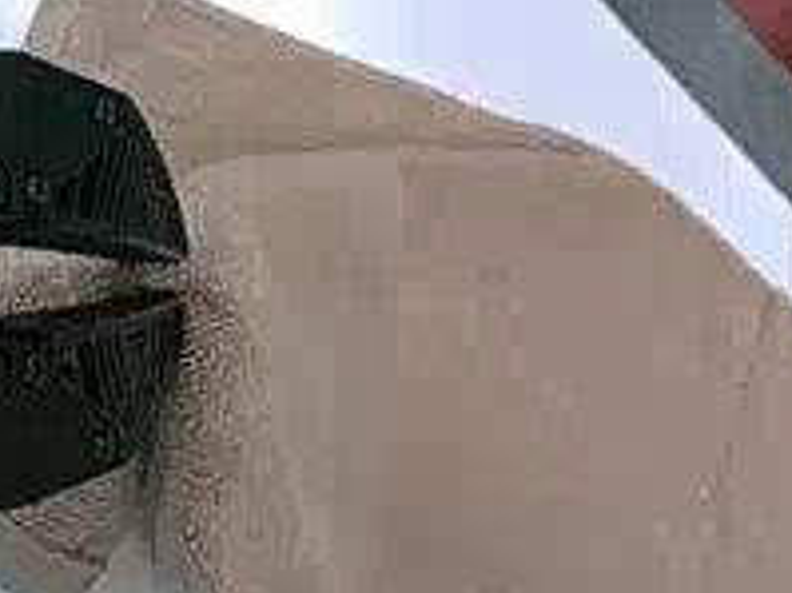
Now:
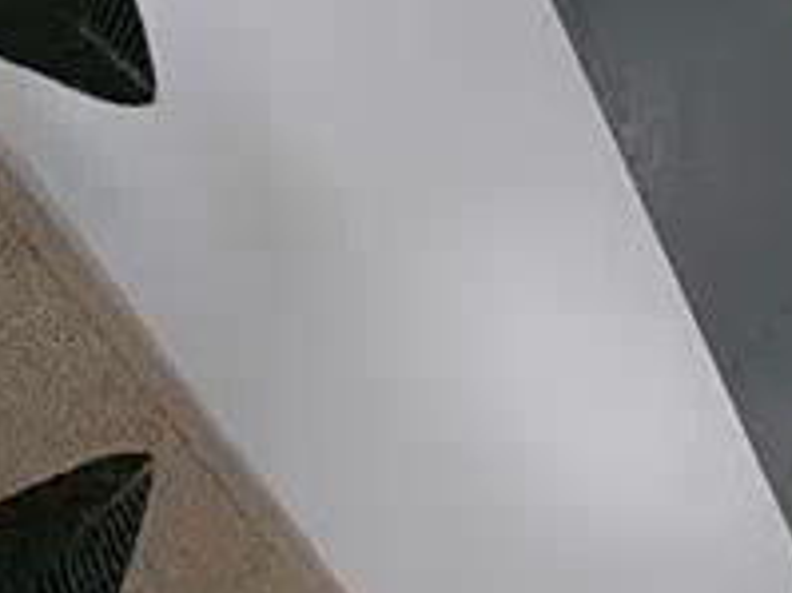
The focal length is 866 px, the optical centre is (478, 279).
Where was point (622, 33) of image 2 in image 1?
hidden
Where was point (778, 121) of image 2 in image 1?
[758, 164]
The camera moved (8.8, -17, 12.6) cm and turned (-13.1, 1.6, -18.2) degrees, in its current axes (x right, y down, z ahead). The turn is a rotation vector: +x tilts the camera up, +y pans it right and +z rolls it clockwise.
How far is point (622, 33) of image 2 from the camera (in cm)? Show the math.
In image 1: hidden, so can't triangulate
Estimated depth ≈ 154.3 cm
